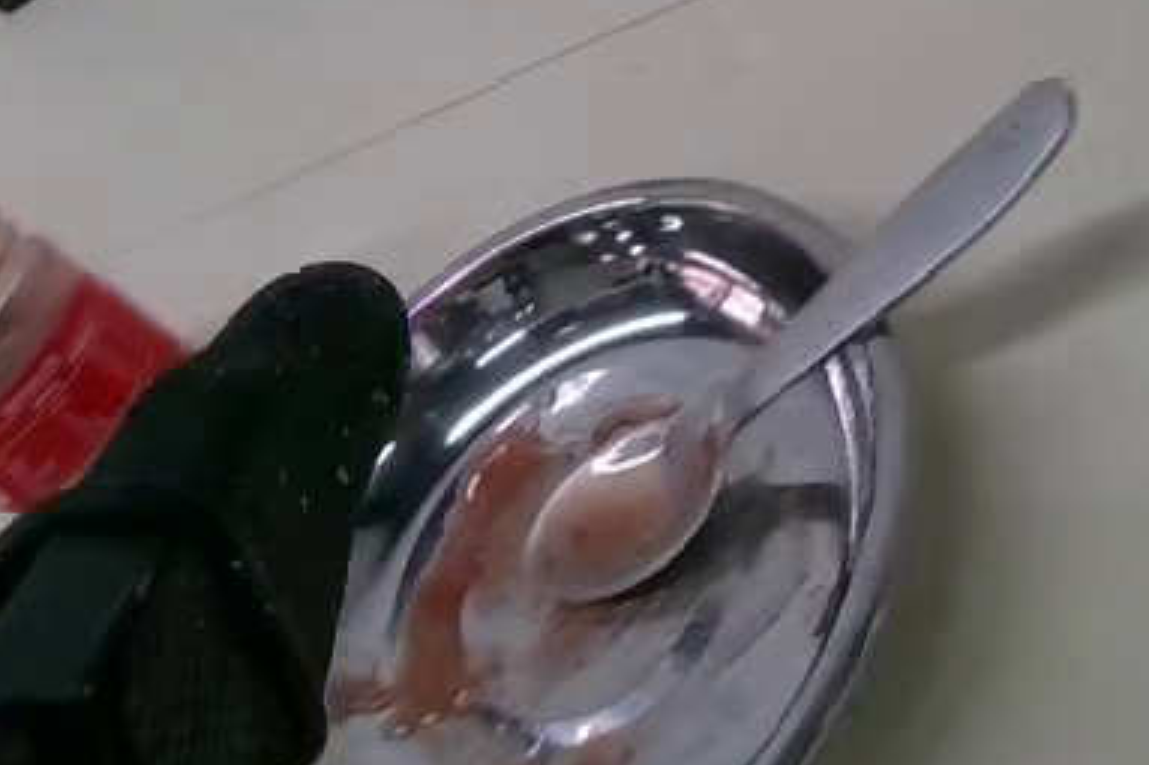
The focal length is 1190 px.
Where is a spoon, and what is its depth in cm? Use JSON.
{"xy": [772, 364], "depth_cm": 19.5}
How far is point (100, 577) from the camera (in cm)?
6.3
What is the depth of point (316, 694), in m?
0.08
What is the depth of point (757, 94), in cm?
28.1
